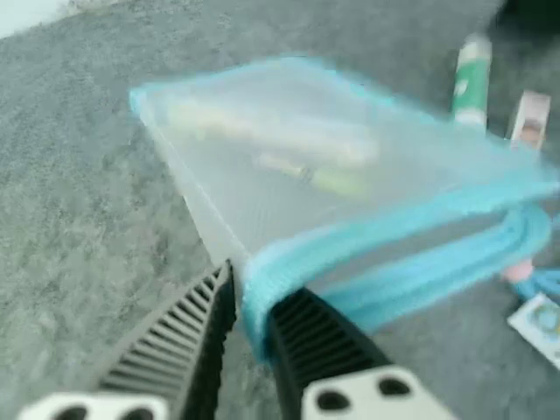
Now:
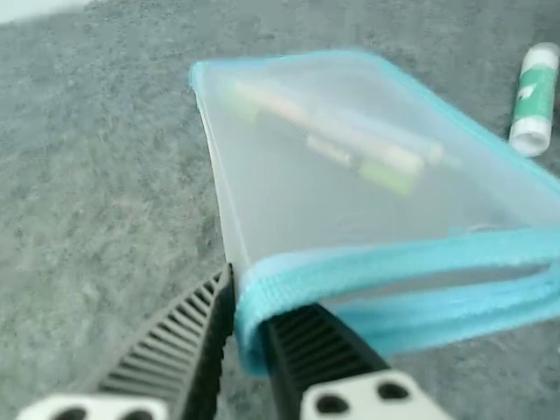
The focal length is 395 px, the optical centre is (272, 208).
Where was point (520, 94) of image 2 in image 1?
[455, 90]
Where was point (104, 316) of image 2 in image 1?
[63, 344]
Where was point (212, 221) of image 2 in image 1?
[165, 240]
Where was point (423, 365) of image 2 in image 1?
hidden
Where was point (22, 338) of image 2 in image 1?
out of view
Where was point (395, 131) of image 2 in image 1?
[337, 134]
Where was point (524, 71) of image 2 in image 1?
[457, 66]
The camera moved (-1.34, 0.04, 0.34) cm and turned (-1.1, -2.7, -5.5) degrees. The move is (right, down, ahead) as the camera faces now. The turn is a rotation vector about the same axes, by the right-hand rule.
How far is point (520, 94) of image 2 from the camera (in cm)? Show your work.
Match in image 1: (455, 90)
Lens distortion: small
Corrected for the turn = (455, 90) rotated by (1.1, 2.7, 5.5) degrees = (490, 98)
Shift in x = 490 - 520 = -30 px
Pixels from centre = 490 - 272 = 218 px
Depth = (focal length · move right - pixels from centre · move ahead) / shift = (395 · (-1.34) - 218 · 0.34) / (-30) = (-529.3 - 74.12) / (-30) = -603.42 / (-30) = 20.1 cm
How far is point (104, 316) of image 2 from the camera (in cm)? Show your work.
Match in image 1: (63, 344)
Lens distortion: small
Corrected for the turn = (63, 344) rotated by (1.1, 2.7, 5.5) degrees = (76, 313)
Shift in x = 76 - 104 = -28 px
Pixels from centre = 76 - 272 = -196 px
Depth = (focal length · move right - pixels from centre · move ahead) / shift = (395 · (-1.34) - (-196) · 0.34) / (-28) = (-529.3 - (-66.64)) / (-28) = -462.66 / (-28) = 16.5 cm
